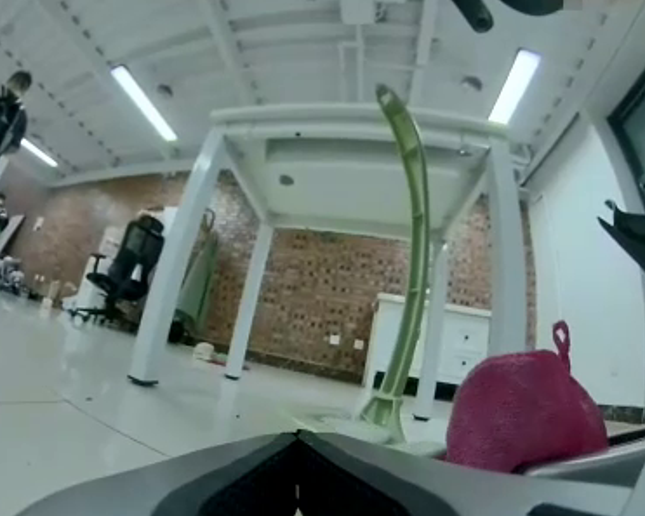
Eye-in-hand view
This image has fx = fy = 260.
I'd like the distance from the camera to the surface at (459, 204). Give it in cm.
82.6 cm or so.
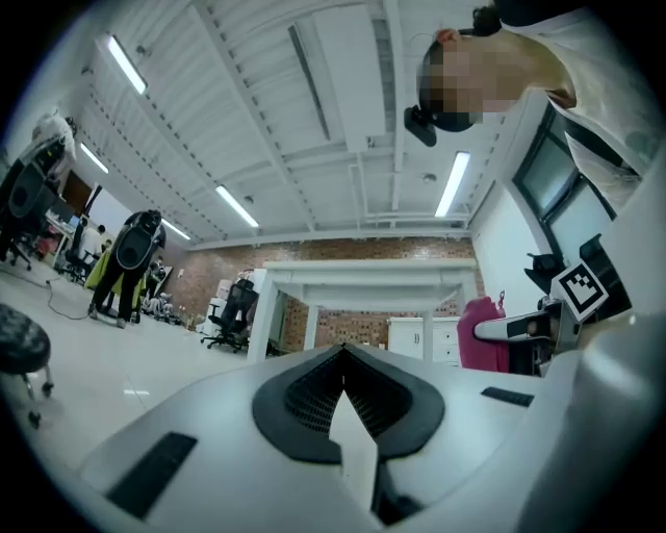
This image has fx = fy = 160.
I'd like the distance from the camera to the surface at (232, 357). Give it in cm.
162.4 cm or so.
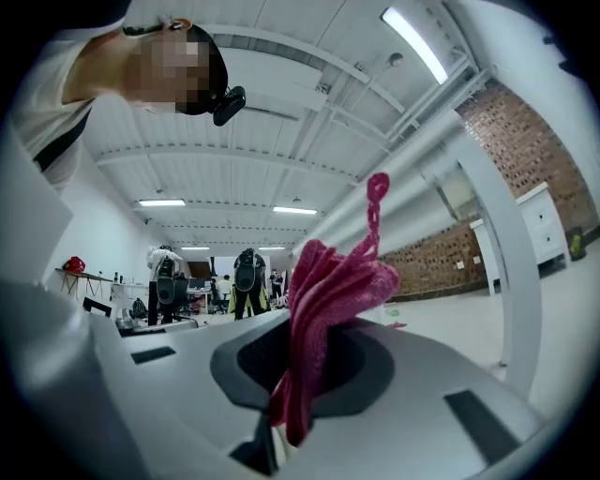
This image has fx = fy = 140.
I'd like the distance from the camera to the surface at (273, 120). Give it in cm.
173.2 cm or so.
